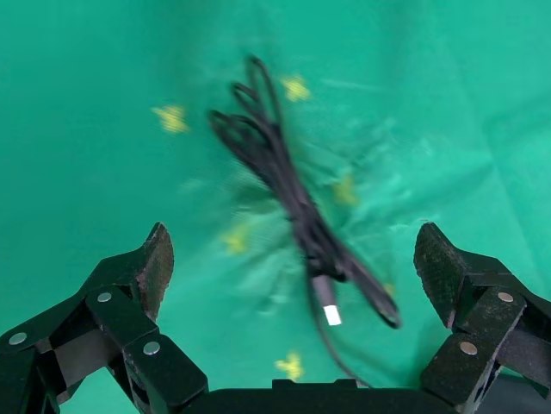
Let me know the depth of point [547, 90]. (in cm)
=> Point [547, 90] sits about 22.8 centimeters away.
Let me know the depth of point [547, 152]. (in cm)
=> Point [547, 152] sits about 22.7 centimeters away.
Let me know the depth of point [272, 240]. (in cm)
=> Point [272, 240] sits about 19.4 centimeters away.
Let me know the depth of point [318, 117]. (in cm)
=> Point [318, 117] sits about 20.2 centimeters away.
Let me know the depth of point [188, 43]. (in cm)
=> Point [188, 43] sits about 19.1 centimeters away.
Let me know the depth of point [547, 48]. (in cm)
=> Point [547, 48] sits about 23.0 centimeters away.
